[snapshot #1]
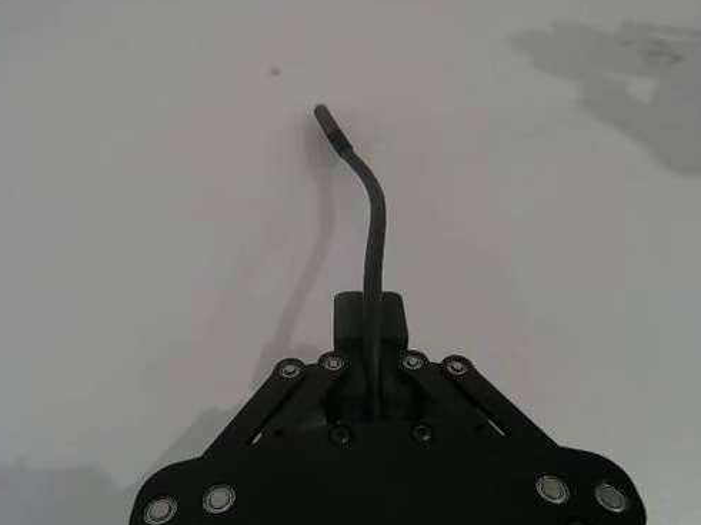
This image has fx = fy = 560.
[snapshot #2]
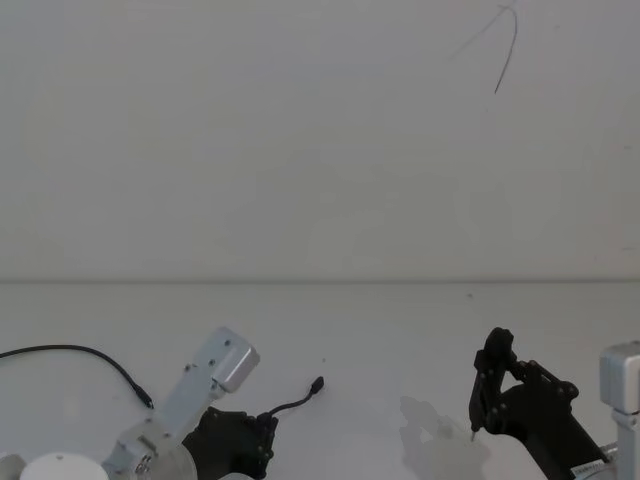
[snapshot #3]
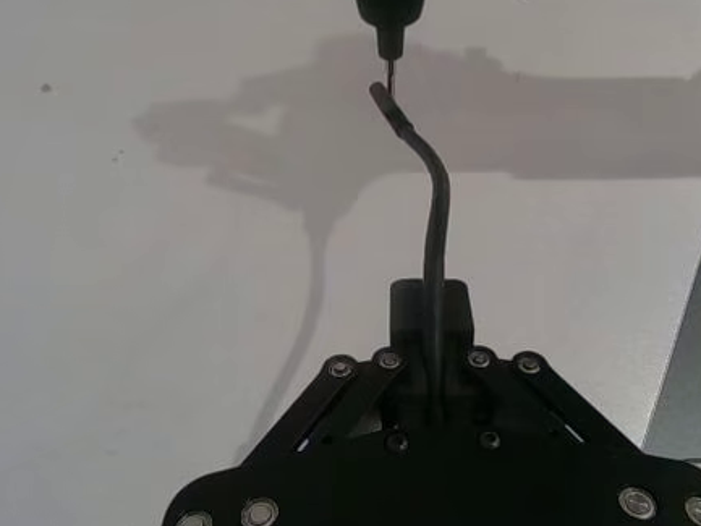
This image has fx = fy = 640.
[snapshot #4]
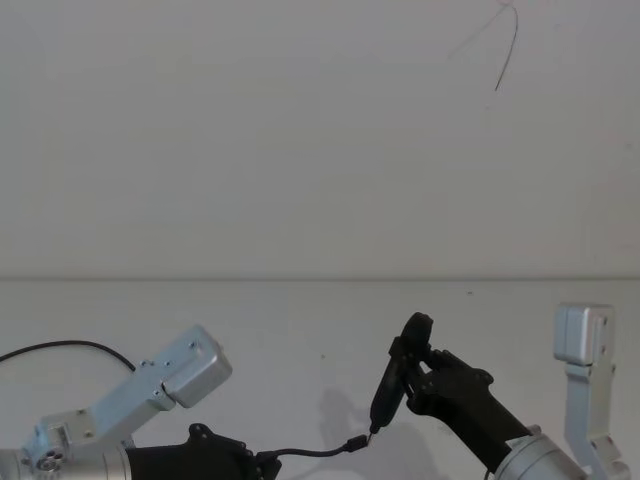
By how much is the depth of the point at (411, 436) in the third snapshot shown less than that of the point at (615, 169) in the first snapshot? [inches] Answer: 6.4 inches
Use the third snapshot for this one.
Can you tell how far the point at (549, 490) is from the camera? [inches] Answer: 4.2 inches
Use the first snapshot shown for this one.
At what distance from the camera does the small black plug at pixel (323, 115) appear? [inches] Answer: 11.7 inches
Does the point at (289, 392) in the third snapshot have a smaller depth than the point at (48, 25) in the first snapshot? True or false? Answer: true
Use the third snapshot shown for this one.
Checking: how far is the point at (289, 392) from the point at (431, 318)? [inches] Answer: 6.0 inches
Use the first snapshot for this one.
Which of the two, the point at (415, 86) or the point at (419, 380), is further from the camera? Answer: the point at (415, 86)
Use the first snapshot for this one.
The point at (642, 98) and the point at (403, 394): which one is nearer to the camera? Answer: the point at (403, 394)
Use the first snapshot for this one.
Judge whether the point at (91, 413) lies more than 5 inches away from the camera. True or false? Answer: true
